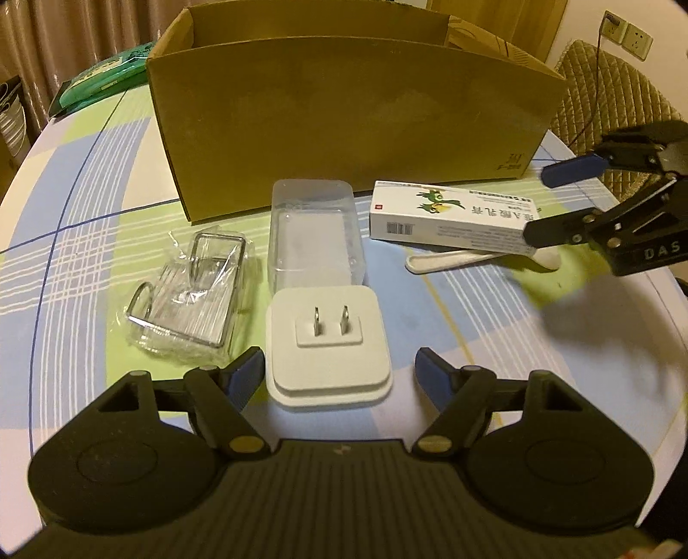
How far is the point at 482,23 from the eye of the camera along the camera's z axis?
0.565 m

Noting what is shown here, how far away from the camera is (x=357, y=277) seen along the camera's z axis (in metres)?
0.204

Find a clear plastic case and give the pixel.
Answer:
(315,231)

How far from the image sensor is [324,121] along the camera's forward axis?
0.600ft

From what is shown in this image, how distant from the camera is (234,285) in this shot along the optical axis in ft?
0.539

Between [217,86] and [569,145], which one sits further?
[569,145]

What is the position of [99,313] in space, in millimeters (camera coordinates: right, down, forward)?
(-160, 26, 167)

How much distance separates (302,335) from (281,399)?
0.033 metres

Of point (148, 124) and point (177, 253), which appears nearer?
point (177, 253)

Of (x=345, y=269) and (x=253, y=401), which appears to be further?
(x=345, y=269)

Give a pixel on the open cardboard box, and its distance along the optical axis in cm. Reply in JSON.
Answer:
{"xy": [345, 121], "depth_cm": 18.7}

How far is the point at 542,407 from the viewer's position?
70 mm

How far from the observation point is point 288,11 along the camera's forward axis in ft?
0.849

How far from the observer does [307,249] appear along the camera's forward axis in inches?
8.51

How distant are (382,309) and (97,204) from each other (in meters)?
0.255

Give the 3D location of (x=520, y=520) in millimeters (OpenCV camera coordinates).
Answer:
(29, 41, 35)

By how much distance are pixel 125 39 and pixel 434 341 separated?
143.3 centimetres

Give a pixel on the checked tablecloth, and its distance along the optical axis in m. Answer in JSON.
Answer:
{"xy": [78, 267], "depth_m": 0.183}

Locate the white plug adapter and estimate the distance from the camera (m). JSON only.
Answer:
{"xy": [329, 344], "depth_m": 0.145}

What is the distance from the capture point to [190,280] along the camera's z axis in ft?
0.544

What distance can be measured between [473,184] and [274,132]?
0.652 feet
